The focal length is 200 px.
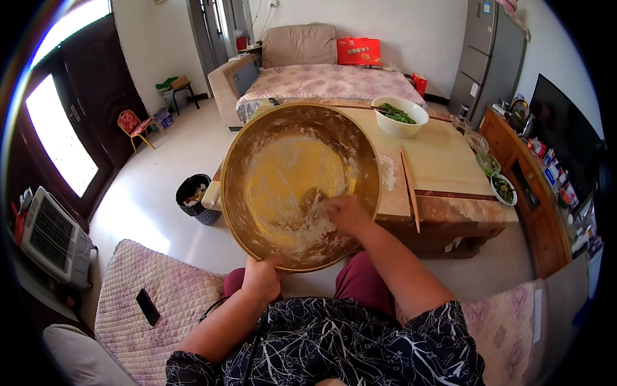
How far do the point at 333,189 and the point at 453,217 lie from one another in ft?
1.71

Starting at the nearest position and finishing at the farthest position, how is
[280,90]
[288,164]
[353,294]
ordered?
[288,164] < [353,294] < [280,90]

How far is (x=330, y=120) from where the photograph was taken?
38.3 centimetres

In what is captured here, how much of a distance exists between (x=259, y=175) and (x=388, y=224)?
49.2 cm

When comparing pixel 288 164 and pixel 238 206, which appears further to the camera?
pixel 288 164

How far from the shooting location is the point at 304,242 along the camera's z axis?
42.7cm

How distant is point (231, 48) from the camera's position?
322.4 cm

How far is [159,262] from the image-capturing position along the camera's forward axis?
0.64 m

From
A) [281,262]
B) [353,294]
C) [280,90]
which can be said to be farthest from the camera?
[280,90]

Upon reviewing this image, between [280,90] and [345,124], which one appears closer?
[345,124]

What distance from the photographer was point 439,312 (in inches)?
8.64

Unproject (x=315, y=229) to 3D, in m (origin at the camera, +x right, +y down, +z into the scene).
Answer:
(0.016, 0.082, 0.444)

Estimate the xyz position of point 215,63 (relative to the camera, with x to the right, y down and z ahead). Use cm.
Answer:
(-149.0, -207.5, 242.5)

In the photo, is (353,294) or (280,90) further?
(280,90)

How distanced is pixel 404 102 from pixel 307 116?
85.1 centimetres

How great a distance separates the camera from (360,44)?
1.65 meters

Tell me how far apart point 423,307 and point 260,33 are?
9.128ft

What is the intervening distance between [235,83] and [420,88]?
203.0 cm

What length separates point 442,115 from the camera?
3.418ft

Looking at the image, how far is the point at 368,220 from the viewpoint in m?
0.33

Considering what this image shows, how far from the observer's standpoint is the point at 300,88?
149.4cm

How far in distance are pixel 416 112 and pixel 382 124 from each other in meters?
0.21

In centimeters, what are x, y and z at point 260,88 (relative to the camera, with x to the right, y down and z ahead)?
(-42.4, -92.2, 155.1)
